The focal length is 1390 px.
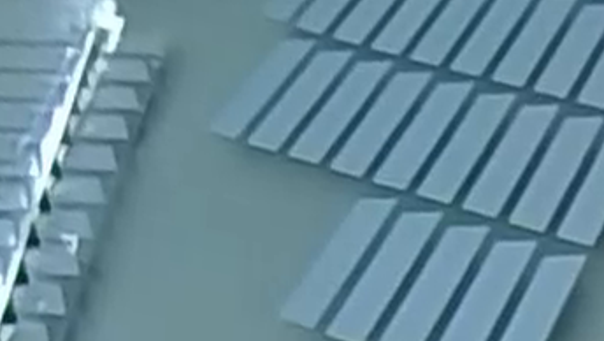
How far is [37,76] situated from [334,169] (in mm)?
85

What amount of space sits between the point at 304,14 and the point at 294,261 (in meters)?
0.088

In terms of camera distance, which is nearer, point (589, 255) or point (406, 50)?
point (589, 255)

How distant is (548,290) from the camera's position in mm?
299

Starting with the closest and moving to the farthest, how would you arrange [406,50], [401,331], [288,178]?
[401,331] → [288,178] → [406,50]

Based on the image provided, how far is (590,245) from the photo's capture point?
1.015 ft

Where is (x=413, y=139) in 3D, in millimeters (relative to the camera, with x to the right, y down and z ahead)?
(27, -7, 337)

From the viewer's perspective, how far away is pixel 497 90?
0.351 meters

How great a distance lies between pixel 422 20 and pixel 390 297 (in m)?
0.099

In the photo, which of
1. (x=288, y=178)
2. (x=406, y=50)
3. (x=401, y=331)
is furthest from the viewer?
(x=406, y=50)

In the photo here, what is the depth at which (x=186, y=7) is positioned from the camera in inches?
15.15

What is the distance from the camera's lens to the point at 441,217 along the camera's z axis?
31.9 cm

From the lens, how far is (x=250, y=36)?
0.374 meters

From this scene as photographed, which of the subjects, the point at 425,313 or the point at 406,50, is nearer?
the point at 425,313

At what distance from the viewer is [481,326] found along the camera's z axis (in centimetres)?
29.5

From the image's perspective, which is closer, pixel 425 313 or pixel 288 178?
pixel 425 313

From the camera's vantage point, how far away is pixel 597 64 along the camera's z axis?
0.353m

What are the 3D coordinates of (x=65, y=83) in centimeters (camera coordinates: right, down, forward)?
(-6.1, -2.2, 36.0)

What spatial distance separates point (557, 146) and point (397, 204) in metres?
0.042

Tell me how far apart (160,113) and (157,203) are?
0.034 m

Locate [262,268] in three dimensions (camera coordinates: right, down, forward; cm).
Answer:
(-0.9, 2.2, 31.2)

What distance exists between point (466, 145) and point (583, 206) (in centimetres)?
3.4

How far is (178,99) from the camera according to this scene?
367 mm
